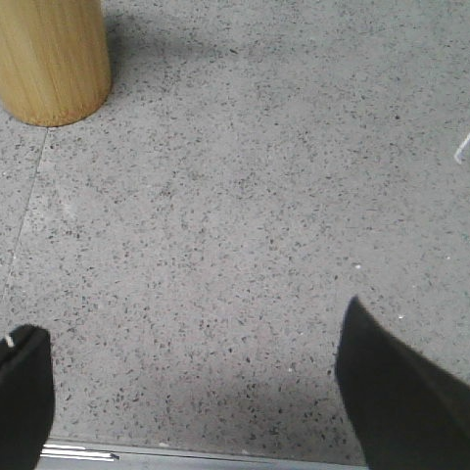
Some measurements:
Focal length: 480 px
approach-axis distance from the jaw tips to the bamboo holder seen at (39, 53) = 193 mm.
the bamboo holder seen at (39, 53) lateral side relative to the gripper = Left.
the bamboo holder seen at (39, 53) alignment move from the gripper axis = 86 mm left; 65 mm up.
